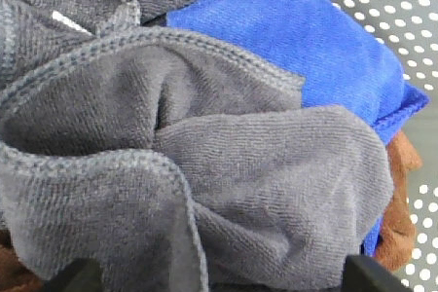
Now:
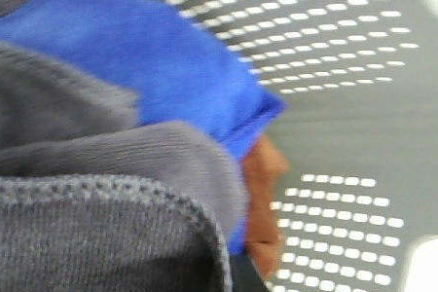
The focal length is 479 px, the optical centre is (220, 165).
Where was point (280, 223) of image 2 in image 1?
[412, 218]
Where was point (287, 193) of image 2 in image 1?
[420, 189]
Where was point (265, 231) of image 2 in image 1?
[401, 222]
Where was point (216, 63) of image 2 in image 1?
[367, 55]
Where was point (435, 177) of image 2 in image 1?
out of view
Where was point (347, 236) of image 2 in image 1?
out of view
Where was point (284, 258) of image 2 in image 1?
[413, 254]
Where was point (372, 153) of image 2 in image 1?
out of view
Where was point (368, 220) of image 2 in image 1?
out of view
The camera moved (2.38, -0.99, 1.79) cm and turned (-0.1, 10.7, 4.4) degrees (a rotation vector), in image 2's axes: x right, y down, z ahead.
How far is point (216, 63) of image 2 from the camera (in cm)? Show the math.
Match in image 1: (367, 55)
Lens distortion: small
With the camera's turn undone = (367, 55) rotated by (0.1, -10.7, -4.4) degrees = (265, 51)
Shift in x = 265 − 216 = 49 px
Pixels from centre = 265 − 220 = 45 px
Depth = (focal length × move right − pixels from centre × move ahead) ÷ shift = (479 × 2.38 − 45 × 1.79) ÷ 49 = (1140.02 − 80.55) ÷ 49 = 1059.47 ÷ 49 = 21.6 cm
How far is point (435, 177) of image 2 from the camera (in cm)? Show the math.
Match in image 1: out of view, so can't triangulate
Estimated depth ≈ 25.0 cm
